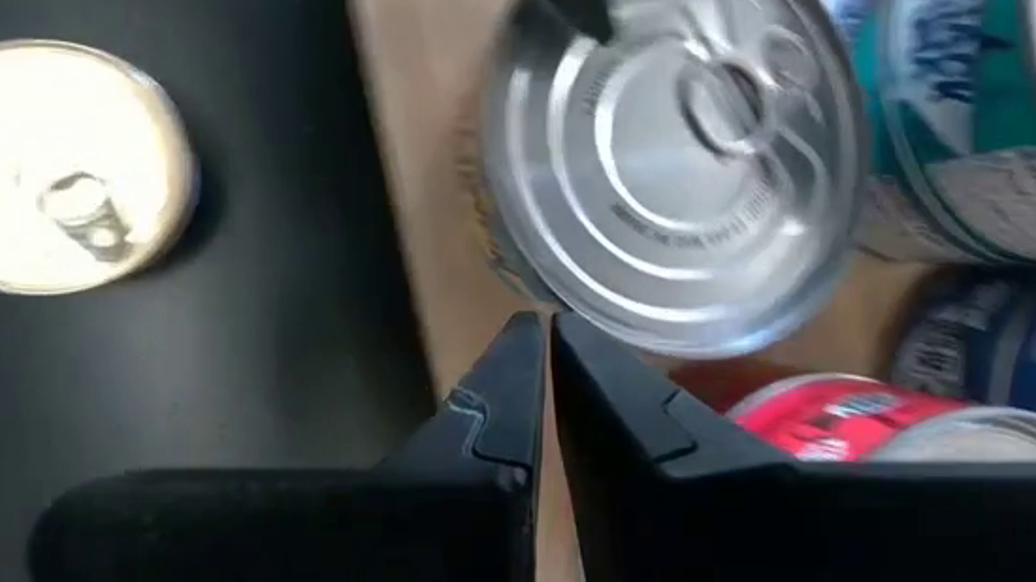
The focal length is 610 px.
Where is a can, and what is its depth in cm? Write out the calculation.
Position in the image: (48, 164)
Edge pixels: (48, 42), (48, 292)
Size in pixels = 292 − 42 = 250 px
Real size ≈ 8.6 cm
Depth = focal length × real size / size in pixels = 610 × 8.6 / 250 = 21.0 cm
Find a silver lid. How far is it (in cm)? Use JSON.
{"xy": [677, 140], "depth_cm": 12.2}
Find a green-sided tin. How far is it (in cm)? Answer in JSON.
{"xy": [978, 42], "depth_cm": 11.6}
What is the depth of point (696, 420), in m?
0.07
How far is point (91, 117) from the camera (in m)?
0.21
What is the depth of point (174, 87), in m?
0.26
